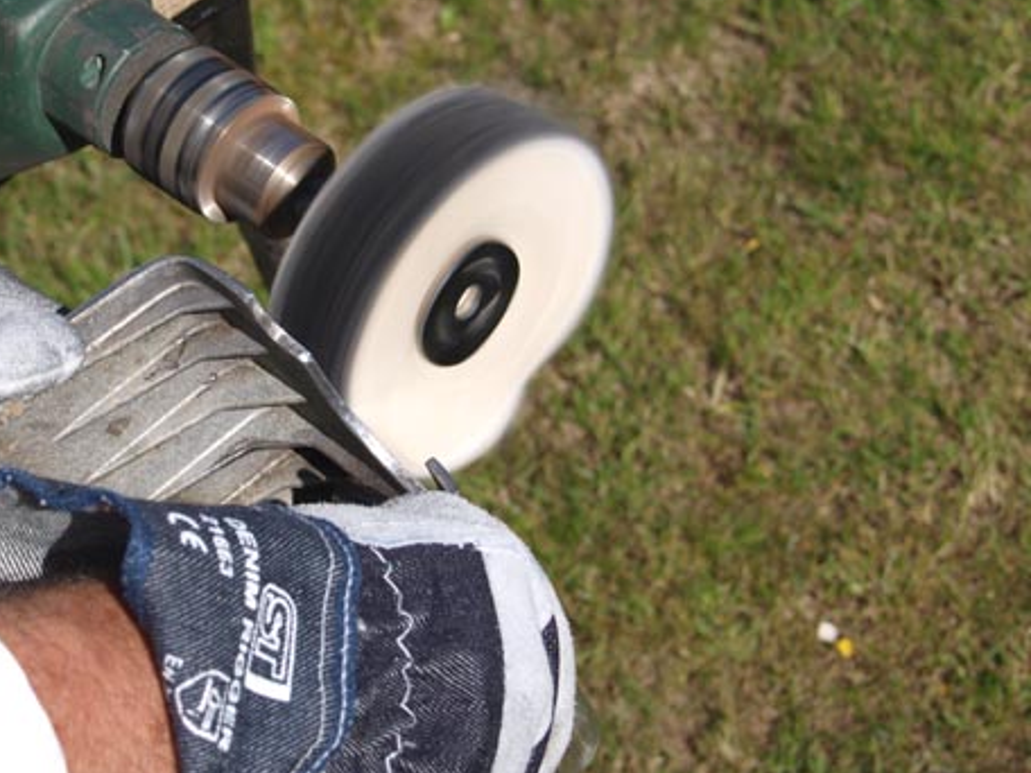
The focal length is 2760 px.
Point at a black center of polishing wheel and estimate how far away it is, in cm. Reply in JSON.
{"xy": [469, 304], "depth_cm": 86.4}
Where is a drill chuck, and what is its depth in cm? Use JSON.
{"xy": [222, 143], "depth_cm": 74.9}
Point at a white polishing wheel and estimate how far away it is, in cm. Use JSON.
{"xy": [448, 270], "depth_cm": 83.9}
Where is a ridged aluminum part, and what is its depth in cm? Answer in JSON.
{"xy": [182, 403], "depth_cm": 77.3}
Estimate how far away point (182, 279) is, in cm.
75.7
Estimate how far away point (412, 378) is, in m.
0.86
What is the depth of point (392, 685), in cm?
69.6
